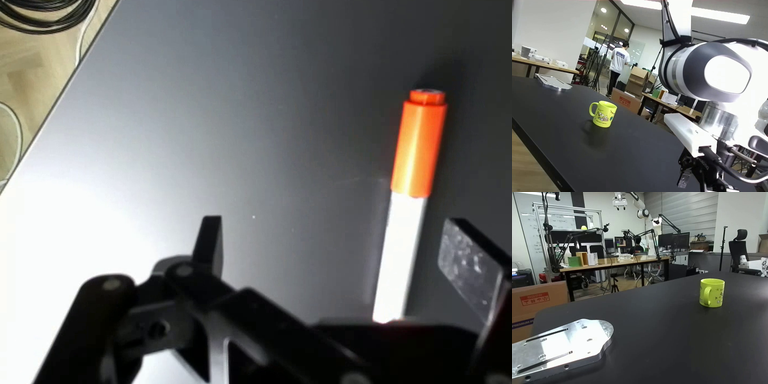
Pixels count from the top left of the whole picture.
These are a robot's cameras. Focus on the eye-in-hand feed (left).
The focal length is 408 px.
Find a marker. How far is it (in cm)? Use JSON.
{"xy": [408, 206], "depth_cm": 20.2}
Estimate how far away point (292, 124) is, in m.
0.203
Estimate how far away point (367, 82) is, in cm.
19.5
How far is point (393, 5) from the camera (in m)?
0.182
